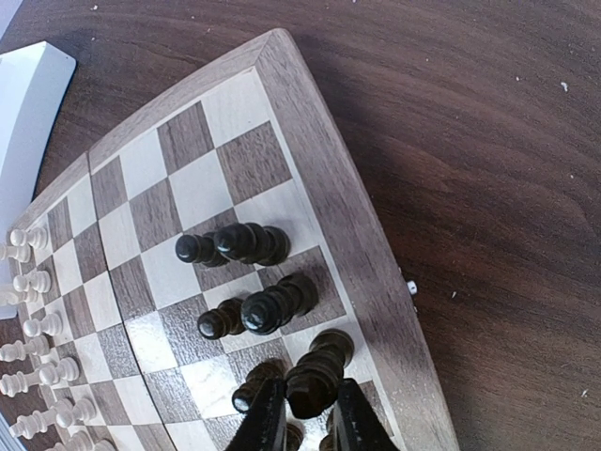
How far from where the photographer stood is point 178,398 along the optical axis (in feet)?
0.460

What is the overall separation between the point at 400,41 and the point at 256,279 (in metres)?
0.147

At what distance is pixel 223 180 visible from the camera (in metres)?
0.143

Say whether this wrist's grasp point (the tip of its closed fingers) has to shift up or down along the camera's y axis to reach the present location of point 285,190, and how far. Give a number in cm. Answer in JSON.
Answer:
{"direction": "up", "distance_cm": 6.9}

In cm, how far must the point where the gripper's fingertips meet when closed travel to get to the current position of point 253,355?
4.8

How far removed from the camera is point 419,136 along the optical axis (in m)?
0.148

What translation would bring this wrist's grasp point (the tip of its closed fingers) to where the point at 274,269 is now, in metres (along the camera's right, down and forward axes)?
(-0.015, -0.035, 0.042)

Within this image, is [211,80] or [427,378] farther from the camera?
[211,80]

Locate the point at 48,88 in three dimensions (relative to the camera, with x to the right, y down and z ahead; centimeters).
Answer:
(-23.0, -12.0, 20.3)

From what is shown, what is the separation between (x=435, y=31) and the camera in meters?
0.149

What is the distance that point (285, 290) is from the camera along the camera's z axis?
10.0 cm

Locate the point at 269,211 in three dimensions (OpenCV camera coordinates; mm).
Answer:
(-15, -5, 137)

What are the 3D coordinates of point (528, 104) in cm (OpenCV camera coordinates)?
(12.0, -6.4, 13.4)

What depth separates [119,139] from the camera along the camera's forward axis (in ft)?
0.534

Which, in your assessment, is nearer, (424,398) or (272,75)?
(424,398)

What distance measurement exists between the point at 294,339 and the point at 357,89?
0.417 feet

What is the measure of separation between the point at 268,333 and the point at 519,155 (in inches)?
5.68

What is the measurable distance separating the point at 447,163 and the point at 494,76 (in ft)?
0.200

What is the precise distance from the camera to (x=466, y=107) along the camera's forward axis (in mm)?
143

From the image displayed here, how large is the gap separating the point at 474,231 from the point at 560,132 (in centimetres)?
7.8

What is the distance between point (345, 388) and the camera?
0.272 feet

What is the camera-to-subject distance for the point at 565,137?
128 millimetres

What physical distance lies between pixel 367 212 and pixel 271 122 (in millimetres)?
59

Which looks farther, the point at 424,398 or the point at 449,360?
the point at 449,360

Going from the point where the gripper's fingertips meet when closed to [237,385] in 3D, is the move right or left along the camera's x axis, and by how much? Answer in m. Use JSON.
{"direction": "left", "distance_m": 0.033}
